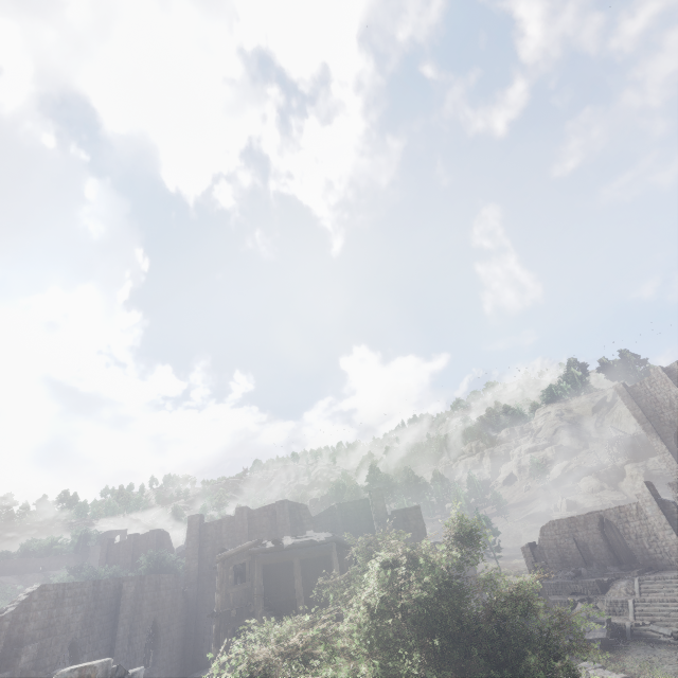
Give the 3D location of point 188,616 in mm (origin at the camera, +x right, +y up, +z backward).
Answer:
(-13645, -25039, -30641)

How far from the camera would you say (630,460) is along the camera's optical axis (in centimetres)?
6234

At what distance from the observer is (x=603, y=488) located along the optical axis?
214 feet

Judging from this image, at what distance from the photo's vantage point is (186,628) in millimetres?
30172

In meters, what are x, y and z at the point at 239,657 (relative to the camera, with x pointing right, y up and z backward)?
(-1.48, -4.75, -5.06)

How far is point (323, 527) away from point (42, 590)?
29.4 meters

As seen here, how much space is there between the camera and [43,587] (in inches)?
730

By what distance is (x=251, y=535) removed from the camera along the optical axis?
34094mm

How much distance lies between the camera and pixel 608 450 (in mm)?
73250

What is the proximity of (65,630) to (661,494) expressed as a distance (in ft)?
257

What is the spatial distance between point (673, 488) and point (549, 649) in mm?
49963

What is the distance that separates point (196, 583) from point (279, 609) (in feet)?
60.4

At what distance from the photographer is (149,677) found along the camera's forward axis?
24812 mm

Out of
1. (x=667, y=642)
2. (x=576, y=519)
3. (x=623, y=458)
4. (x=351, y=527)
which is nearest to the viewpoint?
(x=667, y=642)

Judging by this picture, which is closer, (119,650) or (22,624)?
(22,624)

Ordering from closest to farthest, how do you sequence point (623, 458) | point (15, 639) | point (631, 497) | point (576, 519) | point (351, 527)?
1. point (15, 639)
2. point (576, 519)
3. point (351, 527)
4. point (631, 497)
5. point (623, 458)

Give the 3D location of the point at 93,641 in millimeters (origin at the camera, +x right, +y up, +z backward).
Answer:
(-15147, -18680, -20938)

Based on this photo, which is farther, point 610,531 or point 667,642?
point 610,531

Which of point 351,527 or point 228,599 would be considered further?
point 351,527

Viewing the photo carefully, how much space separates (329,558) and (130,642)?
15643 millimetres

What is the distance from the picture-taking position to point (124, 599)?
23.6 metres

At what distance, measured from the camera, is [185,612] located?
3047 centimetres

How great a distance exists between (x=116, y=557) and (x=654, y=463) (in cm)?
9289
